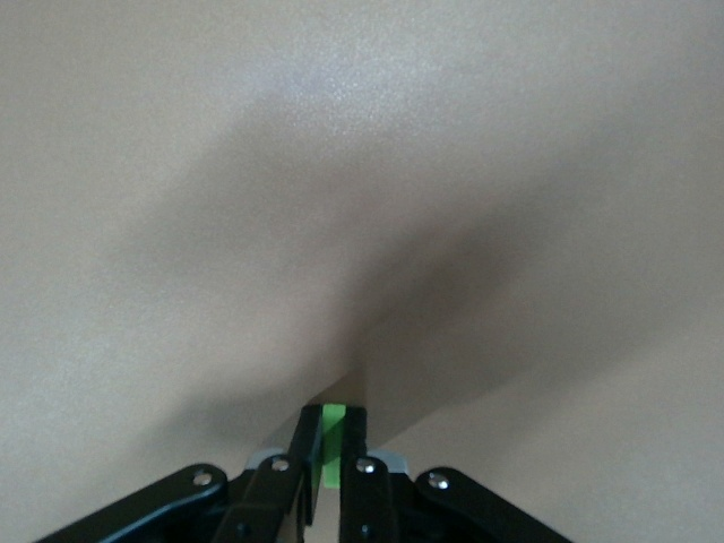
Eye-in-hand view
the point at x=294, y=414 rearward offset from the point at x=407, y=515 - 5.1 centimetres
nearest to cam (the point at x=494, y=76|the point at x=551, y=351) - the point at x=494, y=76
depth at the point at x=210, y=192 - 14.0 centimetres
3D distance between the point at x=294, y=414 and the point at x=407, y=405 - 4.1 centimetres
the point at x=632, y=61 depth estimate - 12.7 centimetres
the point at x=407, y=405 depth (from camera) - 15.6 centimetres
